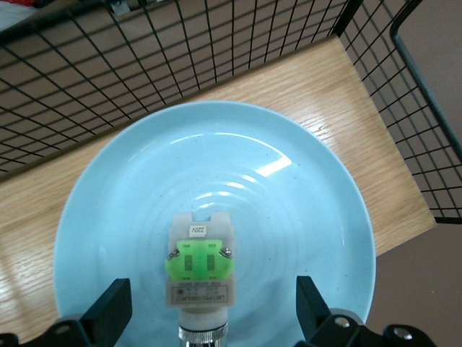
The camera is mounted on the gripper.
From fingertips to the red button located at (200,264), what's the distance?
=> The straight-line distance between the gripper tips and the red button located at (200,264) is 0.023 metres.
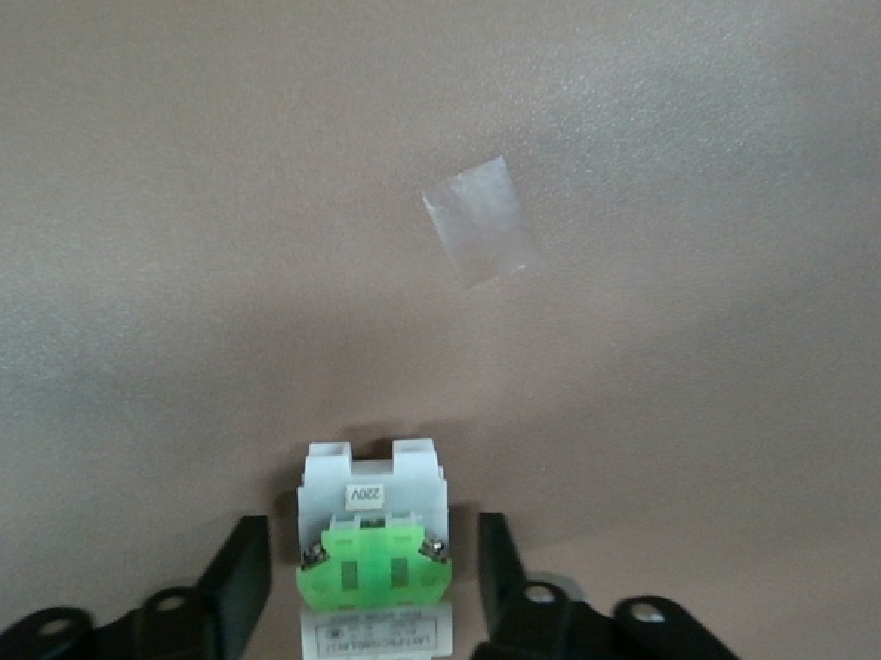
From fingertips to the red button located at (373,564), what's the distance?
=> The straight-line distance between the gripper tips and the red button located at (373,564) is 0.029 metres.
